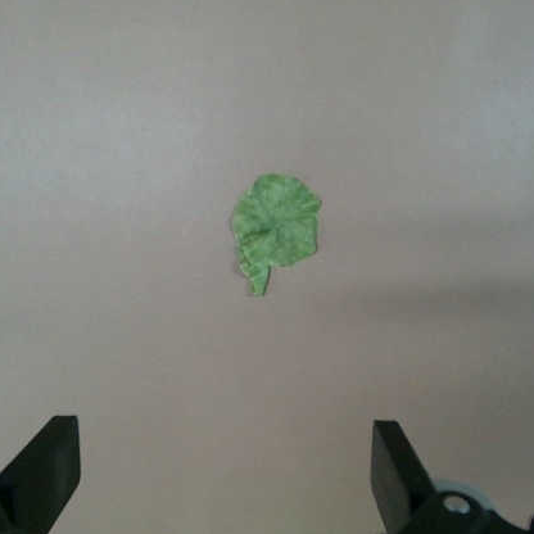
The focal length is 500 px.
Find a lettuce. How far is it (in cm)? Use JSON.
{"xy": [276, 229], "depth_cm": 60.9}
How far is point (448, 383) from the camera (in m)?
0.633
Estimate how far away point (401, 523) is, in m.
0.118
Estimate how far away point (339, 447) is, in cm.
65.1
